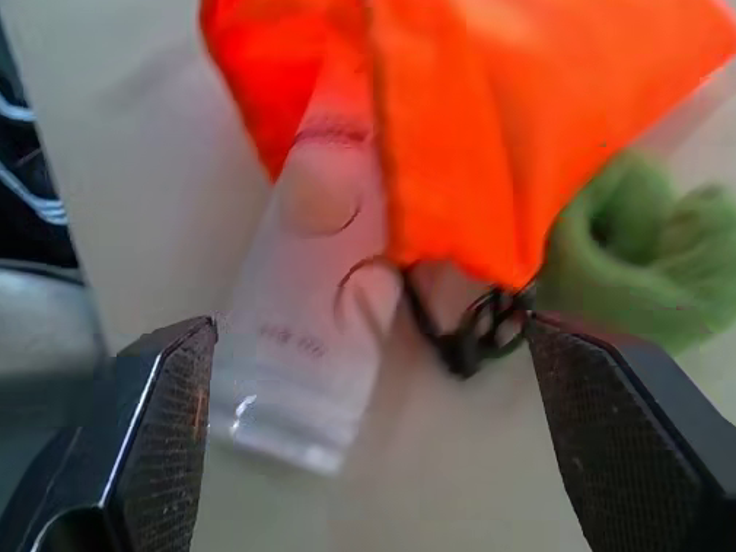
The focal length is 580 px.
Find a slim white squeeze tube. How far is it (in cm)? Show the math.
Location: (299, 353)
Endpoints: (253, 245), (398, 293)
Size in the image = √((398 − 253)² + (293 − 245)²) = 153 px
Actual size ≈ 4.4 cm
Depth = focal length × actual size ÷ size in the image = 580 × 4.4 ÷ 153 = 16.7 cm
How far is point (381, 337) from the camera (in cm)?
16.3
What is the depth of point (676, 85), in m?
0.192
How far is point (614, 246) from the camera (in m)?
0.166
